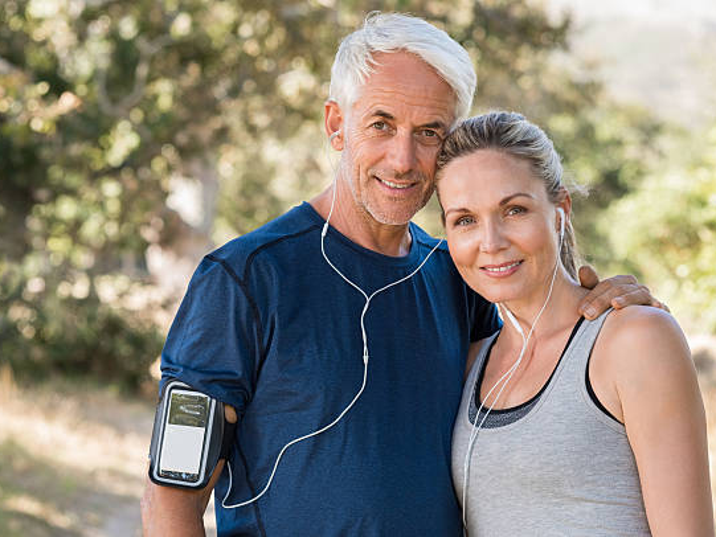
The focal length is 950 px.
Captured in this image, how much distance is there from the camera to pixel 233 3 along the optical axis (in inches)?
461

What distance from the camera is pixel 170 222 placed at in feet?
49.3

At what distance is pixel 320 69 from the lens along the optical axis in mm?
12291

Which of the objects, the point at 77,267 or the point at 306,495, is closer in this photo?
the point at 306,495

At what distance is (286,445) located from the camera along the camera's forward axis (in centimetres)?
244

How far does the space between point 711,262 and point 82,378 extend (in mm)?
8350

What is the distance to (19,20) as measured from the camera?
9731 millimetres

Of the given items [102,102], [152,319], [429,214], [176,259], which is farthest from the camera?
[429,214]

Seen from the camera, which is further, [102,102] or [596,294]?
[102,102]

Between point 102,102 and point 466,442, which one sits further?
point 102,102

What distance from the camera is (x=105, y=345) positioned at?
42.6 feet

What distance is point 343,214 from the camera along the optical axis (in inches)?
109

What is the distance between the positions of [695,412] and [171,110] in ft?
32.3

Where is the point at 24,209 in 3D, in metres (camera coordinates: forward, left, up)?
(10.73, 3.80, 0.67)

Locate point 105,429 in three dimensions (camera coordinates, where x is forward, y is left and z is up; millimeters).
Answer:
(10281, 2754, -1752)

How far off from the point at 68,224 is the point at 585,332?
9.37 m

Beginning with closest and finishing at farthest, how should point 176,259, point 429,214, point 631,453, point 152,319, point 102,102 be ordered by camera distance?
point 631,453
point 102,102
point 152,319
point 176,259
point 429,214

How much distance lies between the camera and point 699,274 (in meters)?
8.68

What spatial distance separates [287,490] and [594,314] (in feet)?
3.03

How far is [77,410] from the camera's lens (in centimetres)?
1096

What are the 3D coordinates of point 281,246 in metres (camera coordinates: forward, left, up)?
(2.58, 0.21, 0.06)

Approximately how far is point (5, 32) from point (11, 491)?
4.96 meters

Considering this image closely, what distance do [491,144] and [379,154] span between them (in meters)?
0.32
